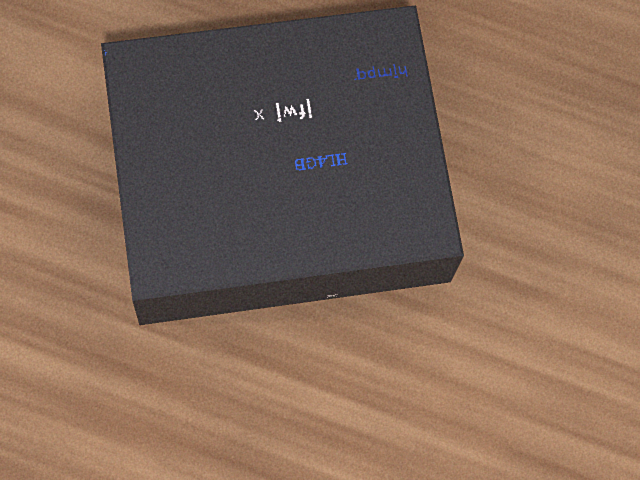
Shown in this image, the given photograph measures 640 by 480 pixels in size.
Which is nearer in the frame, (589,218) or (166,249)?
(166,249)

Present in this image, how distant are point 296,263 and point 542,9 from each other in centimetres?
11.7

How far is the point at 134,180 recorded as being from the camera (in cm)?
37.8

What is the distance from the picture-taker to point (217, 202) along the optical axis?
1.239 feet

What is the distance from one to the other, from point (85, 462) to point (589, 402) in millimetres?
136

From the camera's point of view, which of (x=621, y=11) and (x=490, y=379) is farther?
(x=621, y=11)

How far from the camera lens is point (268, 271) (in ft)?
1.22

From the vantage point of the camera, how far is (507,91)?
1.381 ft

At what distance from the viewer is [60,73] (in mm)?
416

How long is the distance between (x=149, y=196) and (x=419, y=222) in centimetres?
7.0

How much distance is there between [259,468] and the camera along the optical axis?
1.264 ft

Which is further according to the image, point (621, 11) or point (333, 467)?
point (621, 11)

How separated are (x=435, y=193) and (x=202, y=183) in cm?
6.1

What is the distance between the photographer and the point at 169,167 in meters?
0.38

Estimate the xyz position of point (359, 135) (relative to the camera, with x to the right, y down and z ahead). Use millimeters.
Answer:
(10, -28, 385)

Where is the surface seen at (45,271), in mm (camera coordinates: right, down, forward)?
(-75, 9, 398)

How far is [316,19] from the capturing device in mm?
395
